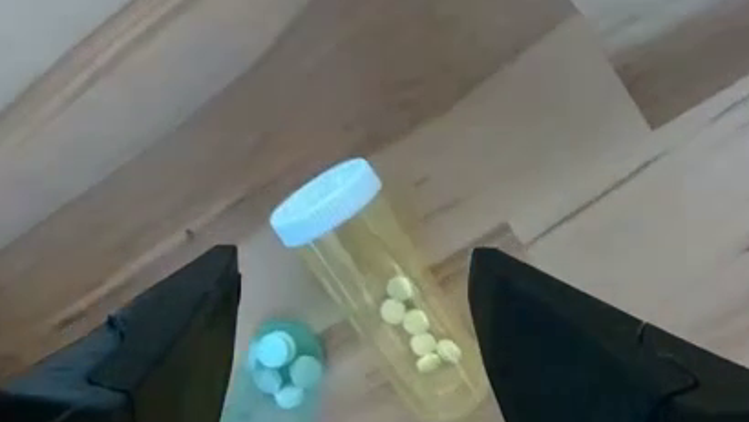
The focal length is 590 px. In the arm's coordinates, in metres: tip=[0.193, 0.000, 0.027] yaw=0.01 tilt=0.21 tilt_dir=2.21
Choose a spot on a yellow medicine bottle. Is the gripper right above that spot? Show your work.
Yellow medicine bottle: pixel (390, 304)
Spot straight below the gripper: (371, 223)
Offset right in the picture ≈ 0.005 m
Offset up in the picture ≈ -0.022 m
Picture right, in the arm's axes = (cos(yaw), sin(yaw)) = (cos(0.01), sin(0.01)) = (1.000, 0.010)
Picture up, in the arm's axes = (-sin(yaw), cos(yaw)) = (-0.010, 1.000)
Move = offset right × picture right + offset up × picture up = 0.005 × (1.000, 0.010) + (-0.022) × (-0.010, 1.000) = (0.005, -0.022) m
New position = tip + move = (0.193, 0.000) + (0.005, -0.022) = (0.198, -0.022) m
Length of the move = √(0.005² + (-0.022)²) = 0.023 m
Lined up (within 0.02 m)? 0.023 ≥ 0.02, so no
